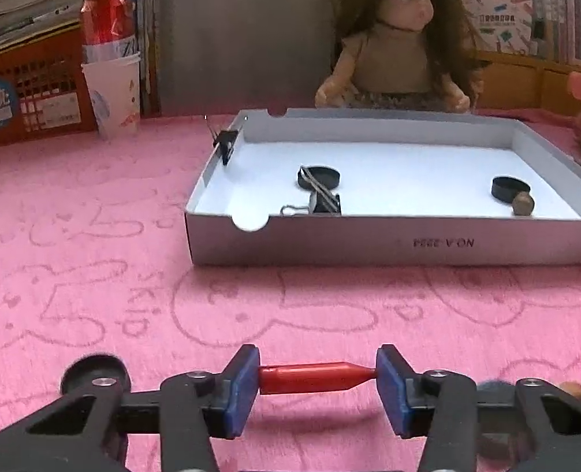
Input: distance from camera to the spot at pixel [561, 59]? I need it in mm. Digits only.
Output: 538
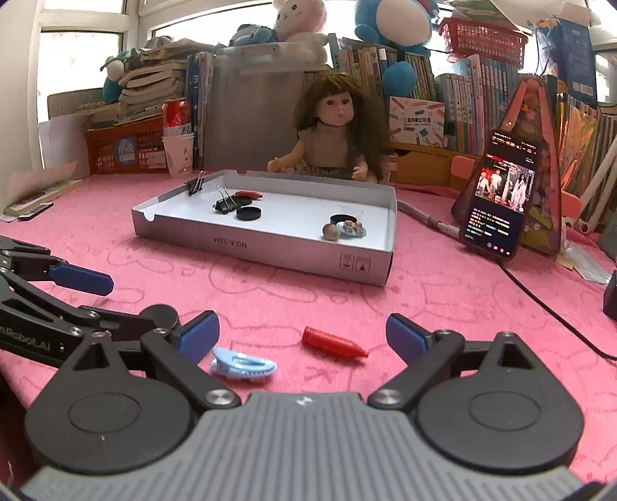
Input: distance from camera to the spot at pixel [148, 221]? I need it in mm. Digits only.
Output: 300
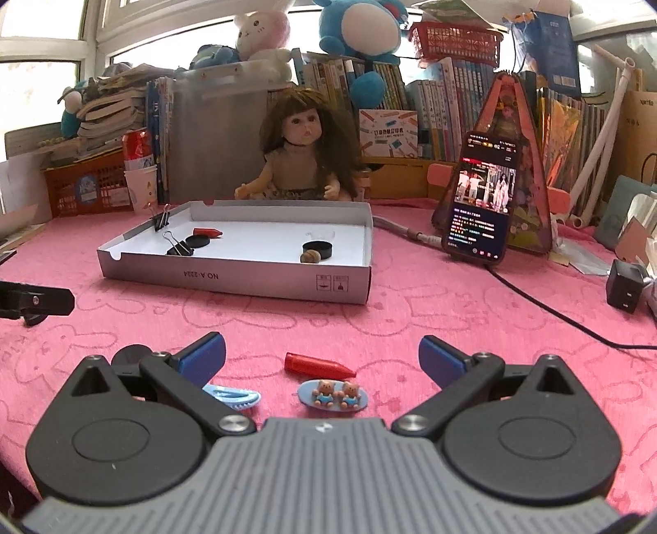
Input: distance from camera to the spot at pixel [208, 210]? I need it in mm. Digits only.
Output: 484
